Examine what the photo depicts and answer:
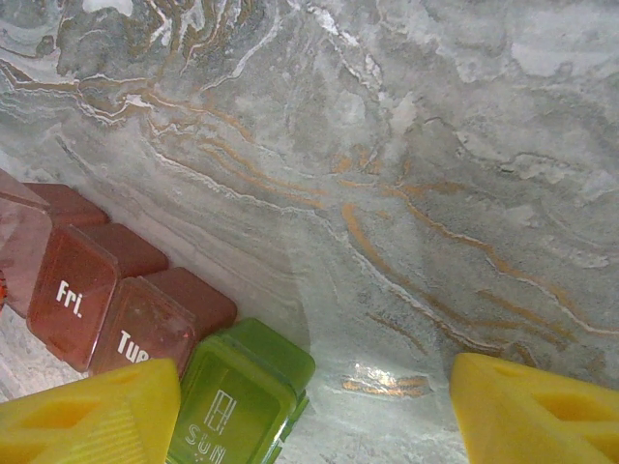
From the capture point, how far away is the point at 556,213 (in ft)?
0.274

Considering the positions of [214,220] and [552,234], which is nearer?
[552,234]

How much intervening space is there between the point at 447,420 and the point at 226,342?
0.061 m

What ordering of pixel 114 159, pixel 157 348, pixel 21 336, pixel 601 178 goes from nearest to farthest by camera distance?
1. pixel 601 178
2. pixel 157 348
3. pixel 114 159
4. pixel 21 336

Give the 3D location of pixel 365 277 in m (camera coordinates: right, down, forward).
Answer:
(0.014, 0.012, 0.101)

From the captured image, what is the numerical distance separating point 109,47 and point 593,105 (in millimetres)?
138

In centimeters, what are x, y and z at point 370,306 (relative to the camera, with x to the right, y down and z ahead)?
(1.6, 2.0, 10.1)

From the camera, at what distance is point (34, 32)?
134 millimetres

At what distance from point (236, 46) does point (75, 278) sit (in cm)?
8.1

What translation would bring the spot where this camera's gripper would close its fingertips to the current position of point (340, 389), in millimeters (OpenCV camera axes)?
(8, 9, 14)

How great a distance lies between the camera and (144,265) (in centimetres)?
11.2

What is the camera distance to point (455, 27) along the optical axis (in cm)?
8.7

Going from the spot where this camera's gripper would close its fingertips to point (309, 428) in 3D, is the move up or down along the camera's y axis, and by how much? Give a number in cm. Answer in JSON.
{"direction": "down", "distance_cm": 2.3}

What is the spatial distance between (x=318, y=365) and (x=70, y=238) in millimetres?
81

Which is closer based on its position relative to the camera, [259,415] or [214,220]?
[259,415]

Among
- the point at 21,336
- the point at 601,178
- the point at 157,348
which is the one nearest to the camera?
the point at 601,178

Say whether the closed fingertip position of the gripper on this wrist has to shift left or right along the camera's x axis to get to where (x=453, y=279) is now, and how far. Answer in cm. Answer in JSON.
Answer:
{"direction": "right", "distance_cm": 3.4}

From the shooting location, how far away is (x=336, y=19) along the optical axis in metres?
0.096

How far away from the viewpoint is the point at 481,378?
7.9cm

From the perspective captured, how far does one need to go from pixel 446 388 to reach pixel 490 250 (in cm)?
3.7

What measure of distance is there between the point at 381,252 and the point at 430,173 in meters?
0.023

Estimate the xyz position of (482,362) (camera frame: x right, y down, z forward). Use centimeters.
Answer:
(3.8, 2.9, 8.4)

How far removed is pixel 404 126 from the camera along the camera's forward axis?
9.3cm

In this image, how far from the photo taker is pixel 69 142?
0.440 feet

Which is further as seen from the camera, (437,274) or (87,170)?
(87,170)

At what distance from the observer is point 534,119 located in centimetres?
8.3

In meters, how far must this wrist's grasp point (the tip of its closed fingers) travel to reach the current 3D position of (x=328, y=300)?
0.021
